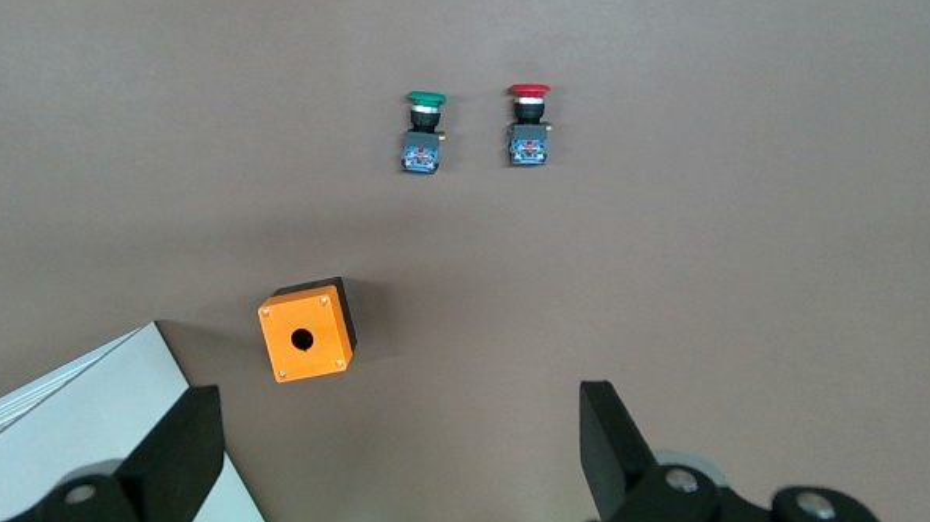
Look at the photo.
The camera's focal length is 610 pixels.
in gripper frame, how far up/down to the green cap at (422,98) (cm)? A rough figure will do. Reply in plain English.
The up/down offset of the green cap at (422,98) from the tool axis, in the gripper's own frame, is 8 cm up.
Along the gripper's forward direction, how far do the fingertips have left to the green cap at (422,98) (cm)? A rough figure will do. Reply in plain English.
The forward distance from the fingertips along the gripper's axis to the green cap at (422,98) is 44 cm.
